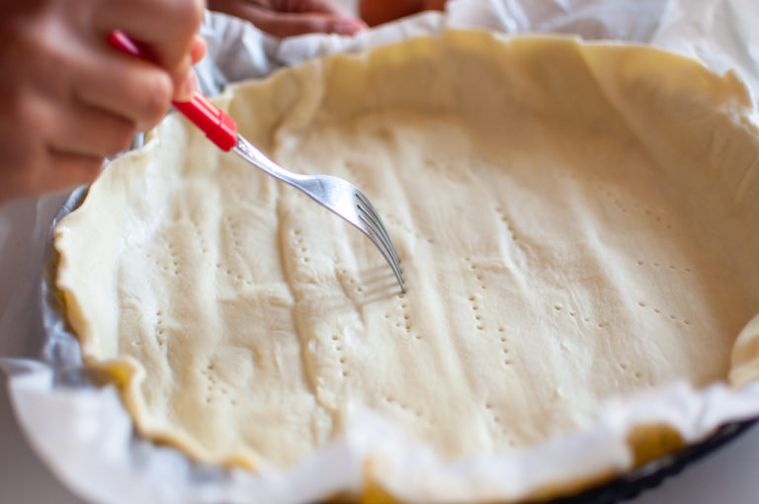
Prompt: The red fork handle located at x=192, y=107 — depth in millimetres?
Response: around 435 mm

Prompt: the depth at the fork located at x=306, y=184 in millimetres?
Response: around 483 mm

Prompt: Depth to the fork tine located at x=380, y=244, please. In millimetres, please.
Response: around 493 mm

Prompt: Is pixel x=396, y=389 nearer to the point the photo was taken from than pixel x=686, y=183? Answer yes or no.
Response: yes

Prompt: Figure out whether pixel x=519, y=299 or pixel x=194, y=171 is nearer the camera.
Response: pixel x=519, y=299

